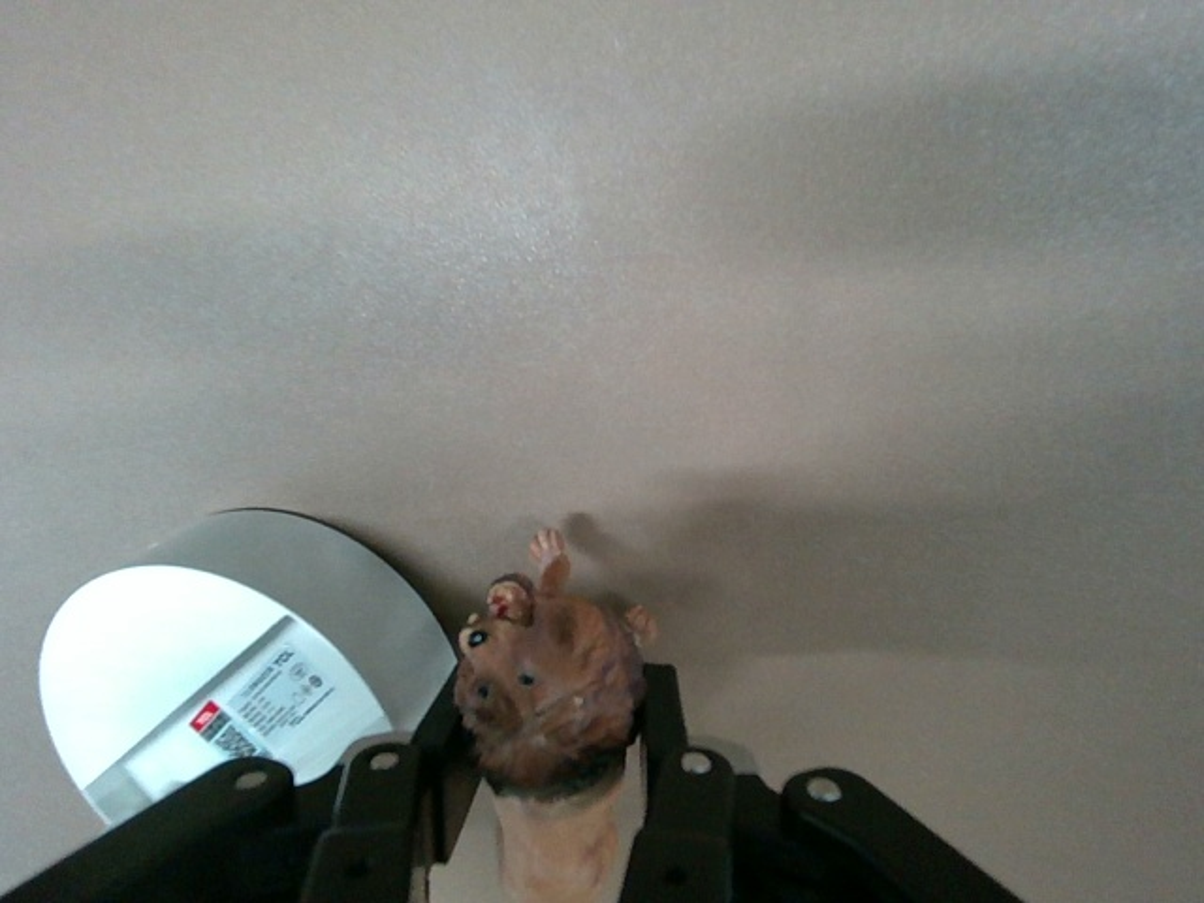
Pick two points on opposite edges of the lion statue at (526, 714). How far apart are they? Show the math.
Real size ≈ 3.0 cm
Opposite edges: (458, 708), (632, 725)
Size in pixels = √((632 − 458)² + (725 − 708)²) = 175 px
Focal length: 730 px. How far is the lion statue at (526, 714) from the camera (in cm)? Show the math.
Depth = focal length × real size / size in pixels = 730 × 3.0 / 175 = 12.5 cm
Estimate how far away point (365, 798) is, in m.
0.106
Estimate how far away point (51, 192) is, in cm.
19.5
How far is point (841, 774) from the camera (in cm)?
11.2
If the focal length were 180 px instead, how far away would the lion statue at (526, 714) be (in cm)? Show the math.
Depth = focal length × real size / size in pixels = 180 × 3.0 / 175 = 3.1 cm
